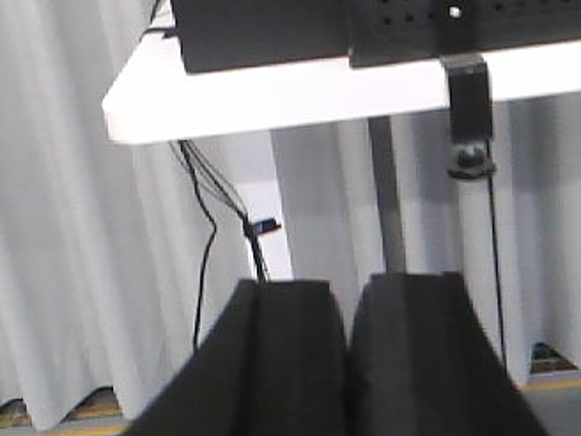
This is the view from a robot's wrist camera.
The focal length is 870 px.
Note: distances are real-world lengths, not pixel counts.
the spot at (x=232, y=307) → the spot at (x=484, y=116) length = 52 cm.
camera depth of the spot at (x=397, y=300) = 11 cm.
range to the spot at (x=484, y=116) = 60 cm.
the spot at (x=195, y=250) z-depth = 154 cm.
